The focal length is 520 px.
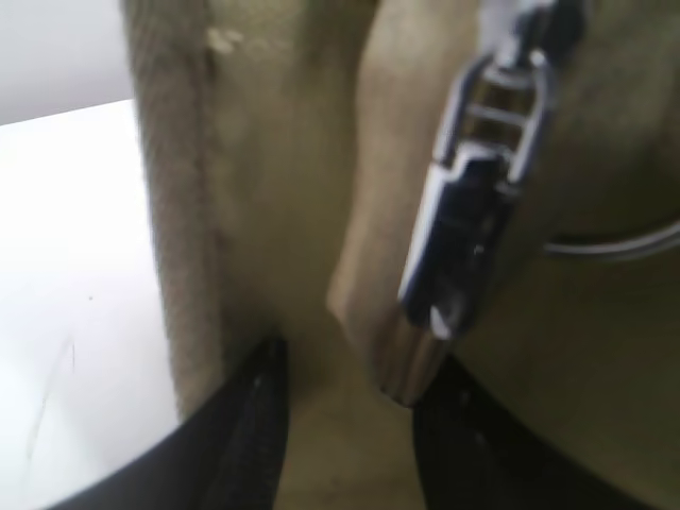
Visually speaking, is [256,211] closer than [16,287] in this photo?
Yes

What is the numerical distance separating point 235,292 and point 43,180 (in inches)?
9.11

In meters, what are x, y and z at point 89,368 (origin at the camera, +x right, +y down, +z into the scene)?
(-0.089, 0.046, 0.187)

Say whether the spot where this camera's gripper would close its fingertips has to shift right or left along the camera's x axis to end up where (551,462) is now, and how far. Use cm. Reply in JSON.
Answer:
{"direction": "right", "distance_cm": 2.7}

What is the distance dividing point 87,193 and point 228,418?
0.23 metres

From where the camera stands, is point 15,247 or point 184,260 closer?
point 184,260

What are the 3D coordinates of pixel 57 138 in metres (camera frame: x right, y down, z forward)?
(-0.172, -0.060, 0.321)

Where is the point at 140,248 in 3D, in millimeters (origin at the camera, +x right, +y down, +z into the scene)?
(-92, 5, 244)

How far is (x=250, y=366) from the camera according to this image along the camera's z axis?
0.10m

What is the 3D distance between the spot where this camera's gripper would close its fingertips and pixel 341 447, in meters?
0.02

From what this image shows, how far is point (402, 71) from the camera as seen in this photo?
6.2cm

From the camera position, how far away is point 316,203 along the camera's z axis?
91 millimetres

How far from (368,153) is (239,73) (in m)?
0.02

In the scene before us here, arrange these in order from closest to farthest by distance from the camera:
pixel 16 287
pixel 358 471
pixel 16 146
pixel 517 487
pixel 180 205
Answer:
pixel 517 487
pixel 180 205
pixel 358 471
pixel 16 287
pixel 16 146

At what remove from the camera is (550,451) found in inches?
2.98

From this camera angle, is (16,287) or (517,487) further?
(16,287)

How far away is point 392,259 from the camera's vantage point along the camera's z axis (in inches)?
2.99

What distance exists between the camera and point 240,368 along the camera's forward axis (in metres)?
0.10

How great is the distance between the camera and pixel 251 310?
105 millimetres

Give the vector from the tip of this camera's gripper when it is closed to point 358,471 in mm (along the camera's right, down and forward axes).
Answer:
(2, 28, 13)

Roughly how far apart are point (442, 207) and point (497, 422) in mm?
40

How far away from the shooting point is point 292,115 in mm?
82

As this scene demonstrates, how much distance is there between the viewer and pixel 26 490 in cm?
15.0

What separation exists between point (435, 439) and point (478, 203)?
54 millimetres

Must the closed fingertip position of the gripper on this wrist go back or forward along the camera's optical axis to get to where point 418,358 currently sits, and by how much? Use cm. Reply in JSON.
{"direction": "back", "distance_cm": 3.6}

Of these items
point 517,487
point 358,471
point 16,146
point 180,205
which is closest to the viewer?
point 517,487
